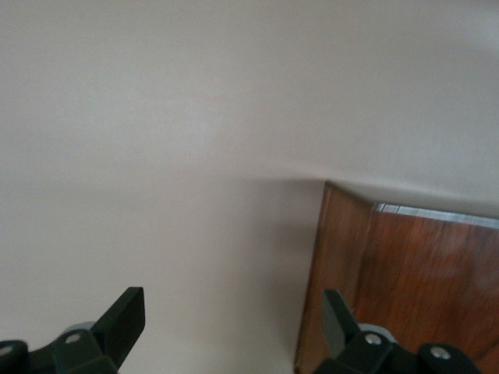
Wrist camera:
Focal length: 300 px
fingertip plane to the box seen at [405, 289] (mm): 134
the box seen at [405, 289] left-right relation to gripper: right
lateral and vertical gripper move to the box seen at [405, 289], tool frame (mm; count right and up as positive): 165, -50
